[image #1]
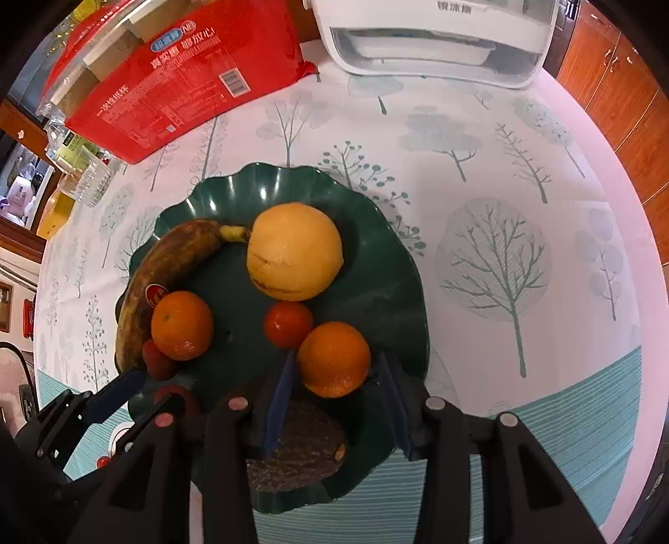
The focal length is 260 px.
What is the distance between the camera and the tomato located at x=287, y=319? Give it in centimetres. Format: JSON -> {"result_cm": 13}
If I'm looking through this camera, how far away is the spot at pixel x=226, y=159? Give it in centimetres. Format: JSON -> {"result_cm": 21}
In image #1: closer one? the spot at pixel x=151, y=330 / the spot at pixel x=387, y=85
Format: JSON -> {"result": "spot at pixel x=151, y=330"}
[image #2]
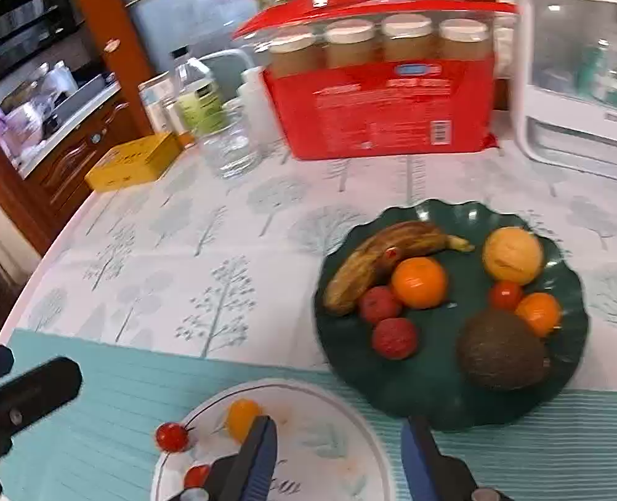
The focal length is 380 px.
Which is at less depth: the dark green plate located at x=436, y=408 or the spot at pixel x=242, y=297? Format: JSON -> {"result": "dark green plate located at x=436, y=408"}
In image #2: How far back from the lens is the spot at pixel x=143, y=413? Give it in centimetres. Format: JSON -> {"result_cm": 31}
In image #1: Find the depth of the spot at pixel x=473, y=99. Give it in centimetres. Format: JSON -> {"result_cm": 18}
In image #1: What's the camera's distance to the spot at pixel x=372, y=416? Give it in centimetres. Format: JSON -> {"result_cm": 12}
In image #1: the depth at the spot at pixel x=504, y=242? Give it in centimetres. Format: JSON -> {"result_cm": 15}
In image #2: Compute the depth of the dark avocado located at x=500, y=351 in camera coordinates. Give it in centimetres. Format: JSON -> {"result_cm": 22}
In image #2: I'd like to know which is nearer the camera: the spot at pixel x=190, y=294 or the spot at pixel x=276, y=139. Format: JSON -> {"result": "spot at pixel x=190, y=294"}
